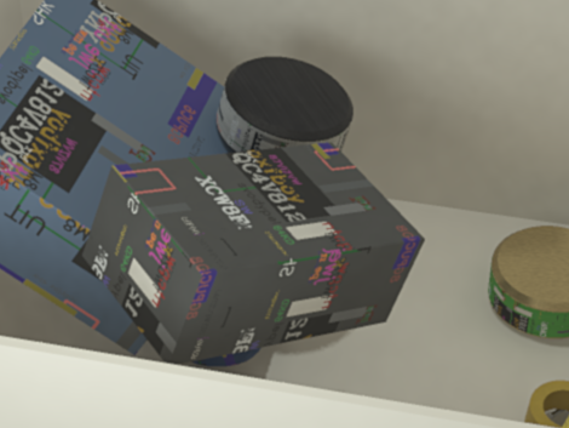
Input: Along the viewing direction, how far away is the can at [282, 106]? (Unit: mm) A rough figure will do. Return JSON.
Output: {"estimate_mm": 1042}
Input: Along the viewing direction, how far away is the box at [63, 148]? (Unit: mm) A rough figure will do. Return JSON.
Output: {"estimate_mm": 963}
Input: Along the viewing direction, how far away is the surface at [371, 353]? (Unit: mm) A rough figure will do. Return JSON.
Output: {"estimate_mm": 1122}
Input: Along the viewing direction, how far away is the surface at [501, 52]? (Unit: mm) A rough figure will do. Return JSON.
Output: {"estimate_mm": 1129}
